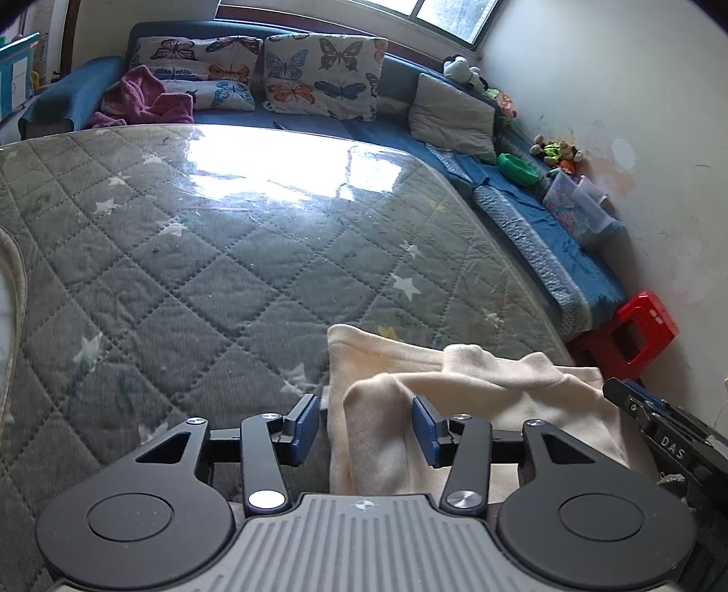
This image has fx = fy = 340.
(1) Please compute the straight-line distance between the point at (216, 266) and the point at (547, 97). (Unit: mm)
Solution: 2439 millimeters
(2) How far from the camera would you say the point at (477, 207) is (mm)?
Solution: 1469 millimeters
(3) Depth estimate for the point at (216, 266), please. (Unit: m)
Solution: 0.214 meters
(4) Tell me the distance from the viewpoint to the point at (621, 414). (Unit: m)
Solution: 0.231 meters
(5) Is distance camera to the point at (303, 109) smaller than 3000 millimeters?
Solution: yes
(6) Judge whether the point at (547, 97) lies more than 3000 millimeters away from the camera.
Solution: no
